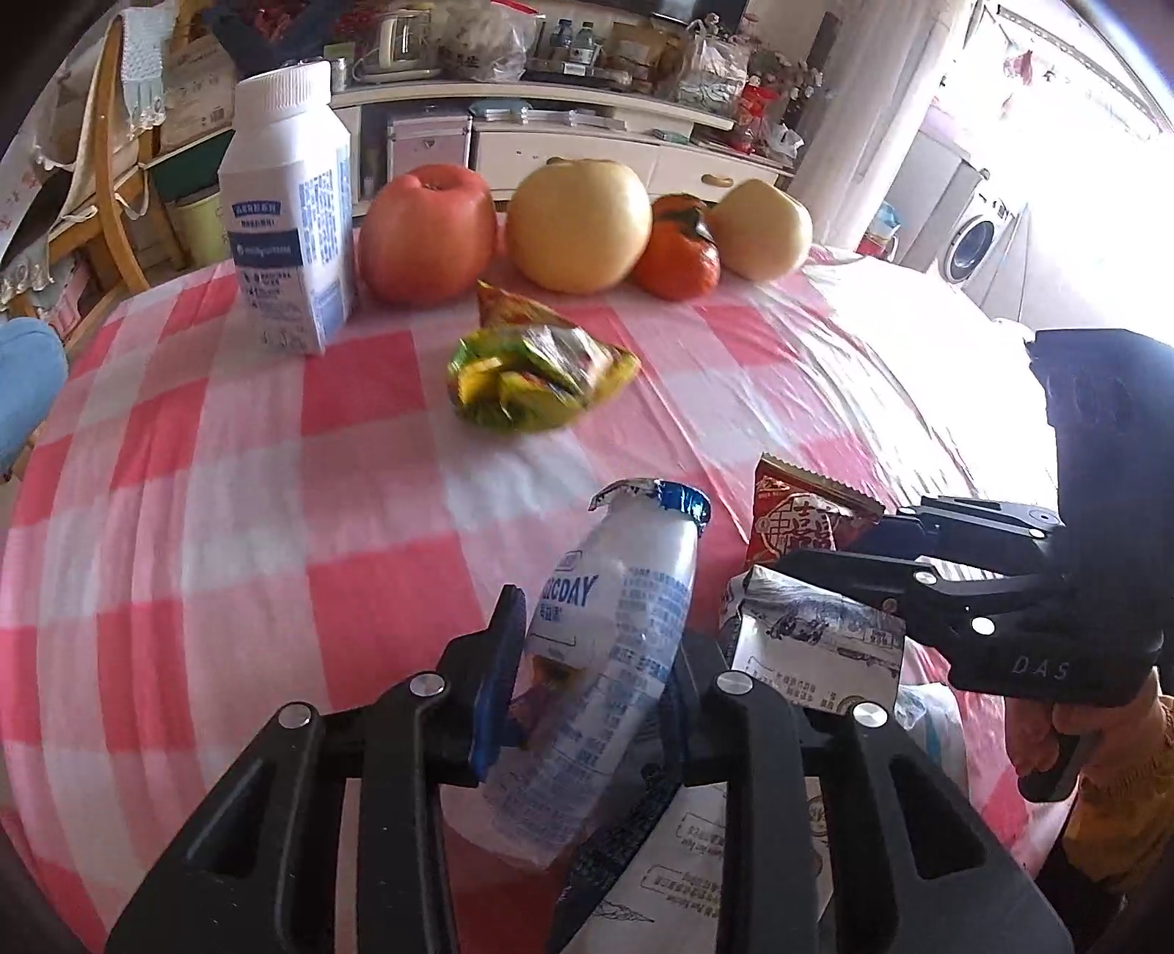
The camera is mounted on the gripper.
> Which is farther from the spot the photo was taken from, the small white yogurt-drink bottle or the pink-checked tablecloth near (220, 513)?
The pink-checked tablecloth.
> Which is farther from the spot the photo was taken from, the white-and-blue milk carton or the red apple?
The red apple.
> Would the crumpled green-and-yellow wrapper go between two walls 5 inches apart? Answer yes or no.
Yes.
> How far would I have to move to get from the white-and-blue milk carton near (294, 212) to the red apple near (430, 231) in a straight line? (in inches)
2.6 inches.
> How far is the crumpled green-and-yellow wrapper near (536, 375) from the small white yogurt-drink bottle near (624, 587)? (in inches)
3.5 inches.
